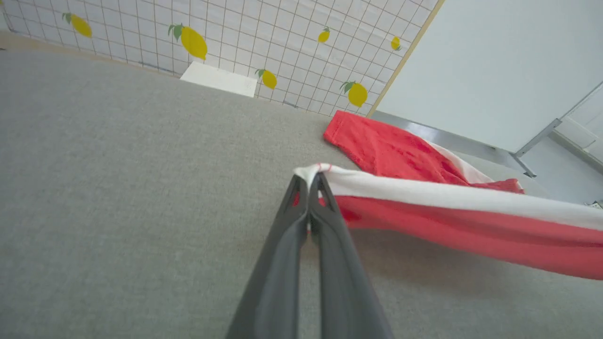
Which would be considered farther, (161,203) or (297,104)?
(297,104)

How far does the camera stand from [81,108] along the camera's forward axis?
0.23m

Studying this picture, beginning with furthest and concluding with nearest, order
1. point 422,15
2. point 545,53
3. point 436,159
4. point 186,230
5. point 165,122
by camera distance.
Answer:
point 545,53
point 422,15
point 436,159
point 165,122
point 186,230

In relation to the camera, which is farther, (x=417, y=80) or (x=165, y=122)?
(x=417, y=80)

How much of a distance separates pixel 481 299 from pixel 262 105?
0.35 m

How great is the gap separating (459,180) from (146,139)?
0.40 m

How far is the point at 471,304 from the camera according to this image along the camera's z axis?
0.693ft

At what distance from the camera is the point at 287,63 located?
776 mm

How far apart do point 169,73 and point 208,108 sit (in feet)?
2.09

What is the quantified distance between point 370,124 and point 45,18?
0.99 metres

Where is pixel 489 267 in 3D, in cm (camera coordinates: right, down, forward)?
(21.7, 12.2, 25.3)

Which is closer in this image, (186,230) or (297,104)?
(186,230)

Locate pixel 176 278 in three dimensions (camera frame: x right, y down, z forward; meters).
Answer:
(-0.082, 0.079, 0.151)

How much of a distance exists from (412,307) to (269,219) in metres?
0.14

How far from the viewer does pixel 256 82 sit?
0.80m

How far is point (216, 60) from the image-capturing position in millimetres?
761

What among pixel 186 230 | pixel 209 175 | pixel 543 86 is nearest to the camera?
pixel 186 230

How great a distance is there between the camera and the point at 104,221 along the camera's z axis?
16.1 cm

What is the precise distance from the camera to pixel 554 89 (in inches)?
42.52

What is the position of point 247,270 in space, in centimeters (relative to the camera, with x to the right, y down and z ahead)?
(-3.8, 8.1, 16.8)

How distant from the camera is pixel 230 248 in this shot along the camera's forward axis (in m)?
0.17

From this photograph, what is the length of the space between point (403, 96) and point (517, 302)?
3.271 ft

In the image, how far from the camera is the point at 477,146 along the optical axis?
143.7cm
